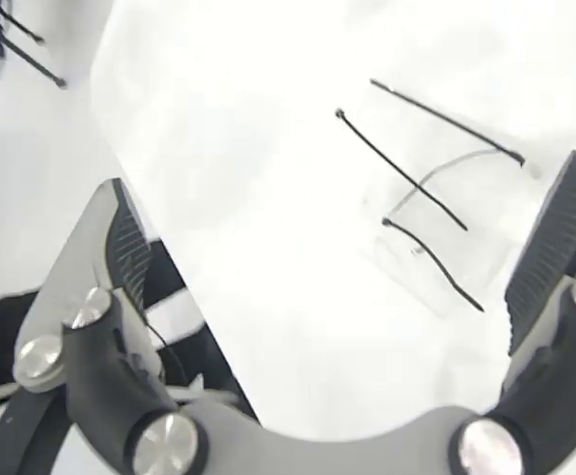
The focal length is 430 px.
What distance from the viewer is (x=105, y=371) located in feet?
0.262

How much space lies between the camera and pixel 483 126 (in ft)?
0.693

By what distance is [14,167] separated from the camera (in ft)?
9.767

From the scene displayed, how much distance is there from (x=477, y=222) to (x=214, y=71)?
0.269 meters

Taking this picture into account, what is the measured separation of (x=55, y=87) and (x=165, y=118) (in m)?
2.440

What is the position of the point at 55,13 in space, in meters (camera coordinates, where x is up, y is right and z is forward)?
(1.282, -1.310, 2.342)

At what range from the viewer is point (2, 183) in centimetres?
314.2

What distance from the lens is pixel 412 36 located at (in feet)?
0.764

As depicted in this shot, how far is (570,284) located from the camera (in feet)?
0.243

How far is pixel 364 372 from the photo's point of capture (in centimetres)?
29.3

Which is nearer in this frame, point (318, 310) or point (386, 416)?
point (386, 416)

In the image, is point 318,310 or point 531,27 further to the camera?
point 318,310

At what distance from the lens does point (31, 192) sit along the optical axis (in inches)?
109.72

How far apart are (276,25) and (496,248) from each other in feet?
0.763

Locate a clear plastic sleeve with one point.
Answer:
[437,251]

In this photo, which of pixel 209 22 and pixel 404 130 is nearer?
pixel 404 130

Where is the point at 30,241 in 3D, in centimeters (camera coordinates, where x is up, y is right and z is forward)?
(2.1, -156.0, 285.6)

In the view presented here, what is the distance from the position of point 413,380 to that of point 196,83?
30.7 cm
